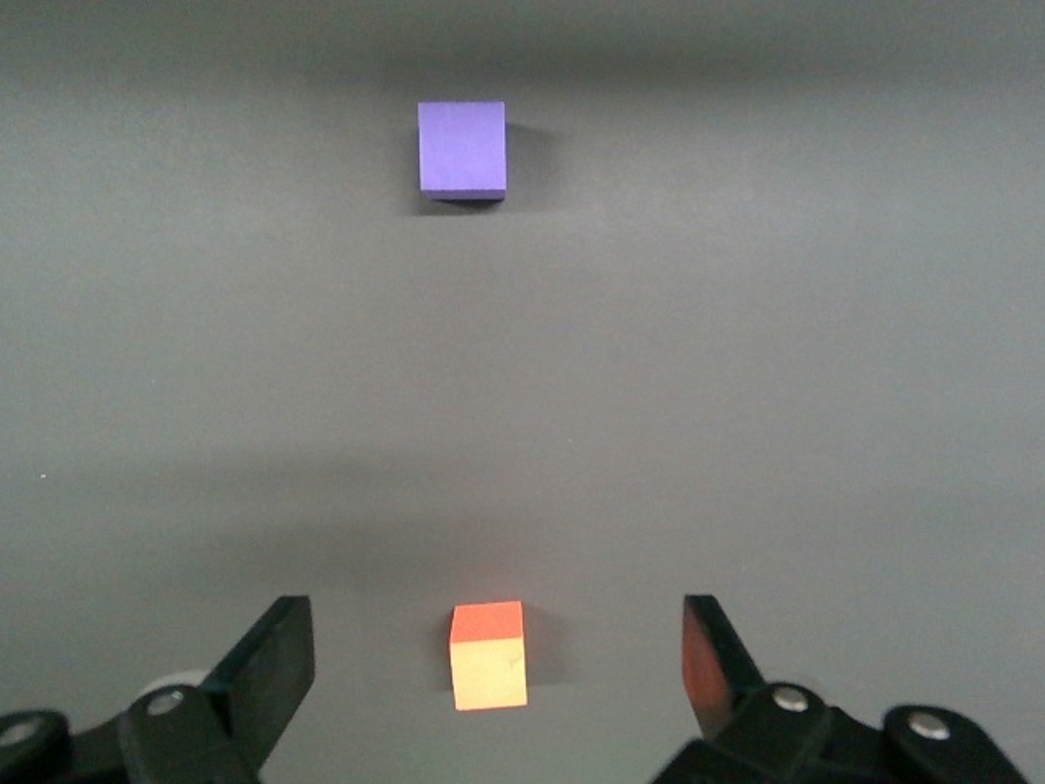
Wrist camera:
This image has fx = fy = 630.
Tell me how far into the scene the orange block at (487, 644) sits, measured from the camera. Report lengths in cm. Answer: The orange block at (487, 644) sits about 52.2 centimetres away.
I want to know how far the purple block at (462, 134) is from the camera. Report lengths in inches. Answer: Approximately 17.7 inches.
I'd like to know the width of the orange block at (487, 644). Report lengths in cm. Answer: It's about 6.0 centimetres across.
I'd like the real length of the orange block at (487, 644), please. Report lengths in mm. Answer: About 83 millimetres.
